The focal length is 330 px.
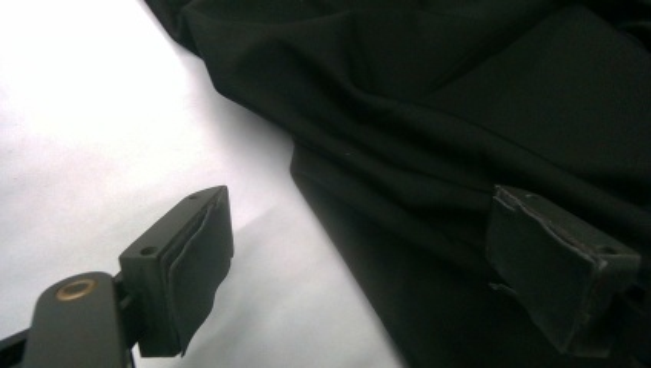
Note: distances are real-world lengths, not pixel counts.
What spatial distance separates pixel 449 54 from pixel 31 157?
6.82 inches

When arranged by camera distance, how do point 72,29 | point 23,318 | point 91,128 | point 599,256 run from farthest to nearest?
1. point 72,29
2. point 91,128
3. point 23,318
4. point 599,256

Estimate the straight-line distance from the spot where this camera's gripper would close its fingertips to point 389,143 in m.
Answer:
0.027

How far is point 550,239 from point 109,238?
0.418 feet

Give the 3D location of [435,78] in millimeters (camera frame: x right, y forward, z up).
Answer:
(49, 147, 47)

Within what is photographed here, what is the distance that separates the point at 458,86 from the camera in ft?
0.499

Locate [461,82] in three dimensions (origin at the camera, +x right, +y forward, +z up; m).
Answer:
(0.063, 0.154, 0.047)

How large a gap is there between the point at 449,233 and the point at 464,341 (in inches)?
1.20

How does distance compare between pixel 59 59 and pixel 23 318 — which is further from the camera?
pixel 59 59

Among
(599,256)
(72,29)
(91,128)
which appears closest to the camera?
(599,256)

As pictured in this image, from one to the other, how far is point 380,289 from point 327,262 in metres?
0.022

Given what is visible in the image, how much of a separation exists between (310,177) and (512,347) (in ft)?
0.249

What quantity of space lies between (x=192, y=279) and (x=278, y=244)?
5.0cm

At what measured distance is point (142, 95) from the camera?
138mm

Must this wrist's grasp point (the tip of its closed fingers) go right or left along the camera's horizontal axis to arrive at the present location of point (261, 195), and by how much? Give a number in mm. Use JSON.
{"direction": "left", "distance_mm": 33}

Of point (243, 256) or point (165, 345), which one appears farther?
point (243, 256)

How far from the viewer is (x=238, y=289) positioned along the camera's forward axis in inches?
4.30

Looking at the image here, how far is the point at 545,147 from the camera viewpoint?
5.44 inches

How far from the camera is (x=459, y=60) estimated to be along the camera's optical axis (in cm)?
15.2

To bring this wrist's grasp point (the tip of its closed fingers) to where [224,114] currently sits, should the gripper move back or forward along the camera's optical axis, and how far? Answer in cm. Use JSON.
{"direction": "forward", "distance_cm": 2.5}

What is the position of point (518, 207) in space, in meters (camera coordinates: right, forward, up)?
(0.047, 0.081, -0.006)

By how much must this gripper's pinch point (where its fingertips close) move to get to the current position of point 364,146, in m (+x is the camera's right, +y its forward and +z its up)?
(0.004, 0.004, 0.021)

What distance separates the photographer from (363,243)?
0.101 meters

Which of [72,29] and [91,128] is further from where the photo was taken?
[72,29]

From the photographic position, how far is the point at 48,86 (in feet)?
0.442

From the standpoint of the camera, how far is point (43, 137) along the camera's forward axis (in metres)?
0.125

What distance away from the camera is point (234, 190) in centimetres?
12.4
